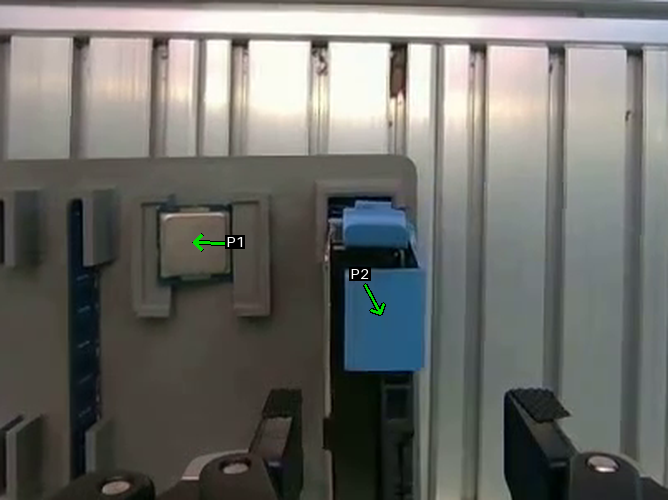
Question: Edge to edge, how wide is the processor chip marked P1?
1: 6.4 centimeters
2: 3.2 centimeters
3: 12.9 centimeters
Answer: 2: 3.2 centimeters

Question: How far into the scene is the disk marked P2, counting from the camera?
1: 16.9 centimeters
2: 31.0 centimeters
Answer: 1: 16.9 centimeters

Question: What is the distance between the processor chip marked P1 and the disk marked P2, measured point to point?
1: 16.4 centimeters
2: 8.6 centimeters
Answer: 1: 16.4 centimeters

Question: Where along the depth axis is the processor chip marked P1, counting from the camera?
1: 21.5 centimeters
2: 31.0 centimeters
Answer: 2: 31.0 centimeters

